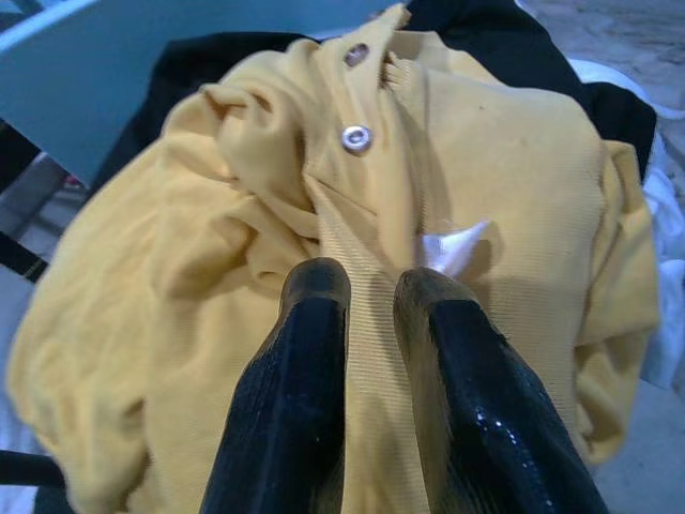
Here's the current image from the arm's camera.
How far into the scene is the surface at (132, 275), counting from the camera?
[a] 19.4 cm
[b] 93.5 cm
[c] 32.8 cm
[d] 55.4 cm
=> a
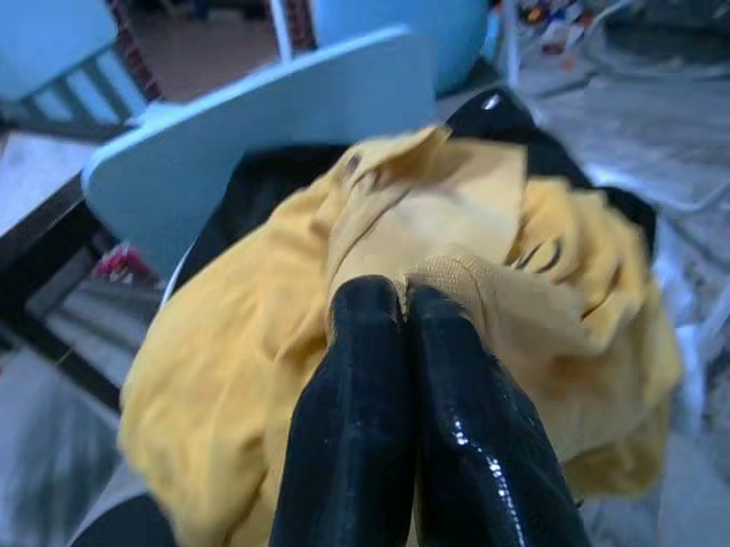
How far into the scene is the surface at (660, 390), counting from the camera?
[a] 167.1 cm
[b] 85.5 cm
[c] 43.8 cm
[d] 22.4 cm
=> d
